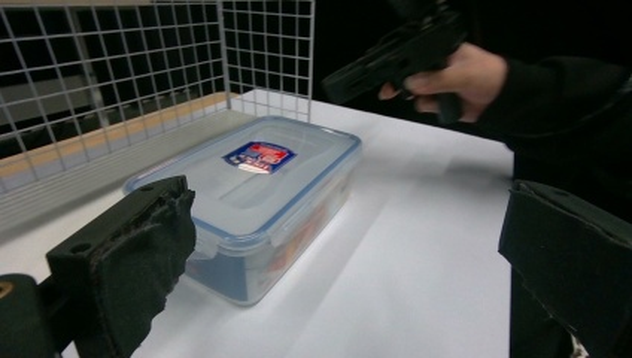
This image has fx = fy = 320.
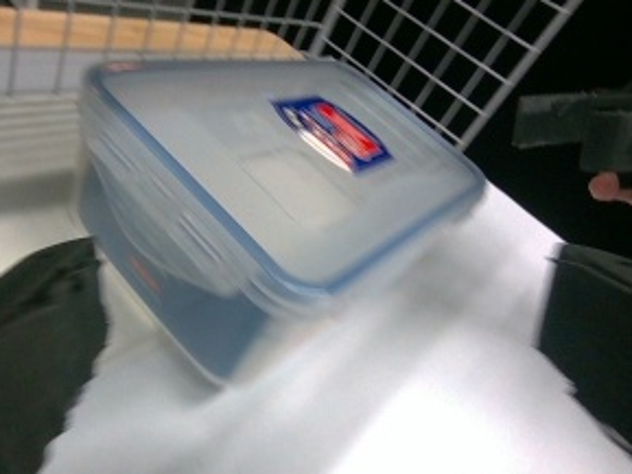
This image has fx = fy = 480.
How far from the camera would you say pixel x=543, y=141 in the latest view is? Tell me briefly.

Somewhere near 25.3 centimetres.

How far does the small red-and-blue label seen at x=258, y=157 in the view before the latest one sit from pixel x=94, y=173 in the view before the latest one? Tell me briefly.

Close to 20.1 centimetres.

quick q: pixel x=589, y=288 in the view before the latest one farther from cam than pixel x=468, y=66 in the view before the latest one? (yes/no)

No.

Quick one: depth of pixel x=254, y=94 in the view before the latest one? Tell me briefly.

67.7 centimetres or so.

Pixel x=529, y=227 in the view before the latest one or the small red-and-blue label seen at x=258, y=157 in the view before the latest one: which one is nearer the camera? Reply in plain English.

Pixel x=529, y=227 in the view before the latest one, it seems.

